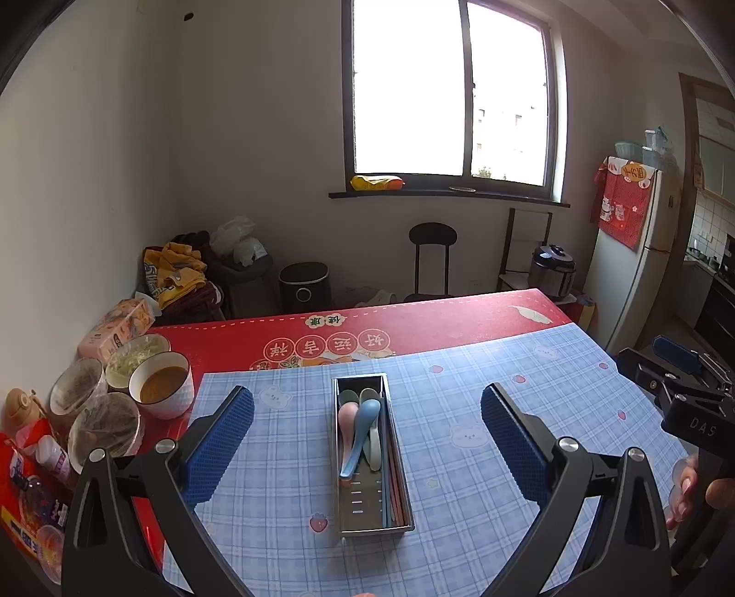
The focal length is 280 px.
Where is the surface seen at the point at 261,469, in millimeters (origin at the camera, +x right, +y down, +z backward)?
(-162, 255, -366)

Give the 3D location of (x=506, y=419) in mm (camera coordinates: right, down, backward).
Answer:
(50, 40, -86)

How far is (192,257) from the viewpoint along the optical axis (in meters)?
0.940

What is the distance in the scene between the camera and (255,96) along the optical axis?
970 mm

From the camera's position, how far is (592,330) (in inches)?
62.89

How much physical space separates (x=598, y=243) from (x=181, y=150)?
102.48 inches

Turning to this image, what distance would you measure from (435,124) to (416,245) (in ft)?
2.324

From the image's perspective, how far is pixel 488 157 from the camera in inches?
55.98

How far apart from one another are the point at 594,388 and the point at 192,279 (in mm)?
1202

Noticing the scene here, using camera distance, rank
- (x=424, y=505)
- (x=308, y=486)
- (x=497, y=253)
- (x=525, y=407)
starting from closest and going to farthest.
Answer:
1. (x=424, y=505)
2. (x=308, y=486)
3. (x=525, y=407)
4. (x=497, y=253)

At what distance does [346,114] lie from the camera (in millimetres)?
1123

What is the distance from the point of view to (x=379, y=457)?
376mm

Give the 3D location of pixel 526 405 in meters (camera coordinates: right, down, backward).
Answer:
(0.308, 0.191, -0.453)

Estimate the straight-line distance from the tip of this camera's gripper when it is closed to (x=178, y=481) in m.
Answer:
0.093

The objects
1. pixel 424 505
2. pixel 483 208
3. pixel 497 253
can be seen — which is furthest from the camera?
pixel 497 253

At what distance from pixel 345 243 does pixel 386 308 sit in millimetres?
722

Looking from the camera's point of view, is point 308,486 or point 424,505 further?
point 308,486

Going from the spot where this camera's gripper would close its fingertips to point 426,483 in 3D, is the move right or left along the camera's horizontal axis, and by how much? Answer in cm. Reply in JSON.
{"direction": "right", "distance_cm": 8.9}

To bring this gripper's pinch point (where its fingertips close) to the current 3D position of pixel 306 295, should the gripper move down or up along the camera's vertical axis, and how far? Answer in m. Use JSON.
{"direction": "up", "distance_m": 0.077}

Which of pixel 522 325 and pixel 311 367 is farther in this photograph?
pixel 522 325

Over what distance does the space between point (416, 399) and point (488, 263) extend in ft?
4.452

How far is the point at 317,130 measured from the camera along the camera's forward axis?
3.660 ft

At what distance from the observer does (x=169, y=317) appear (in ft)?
2.451

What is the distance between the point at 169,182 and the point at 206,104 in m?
0.419

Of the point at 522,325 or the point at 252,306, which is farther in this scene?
the point at 252,306

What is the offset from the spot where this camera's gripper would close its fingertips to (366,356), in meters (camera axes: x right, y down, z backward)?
(0.004, 0.074, -0.471)

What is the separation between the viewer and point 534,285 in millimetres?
1398
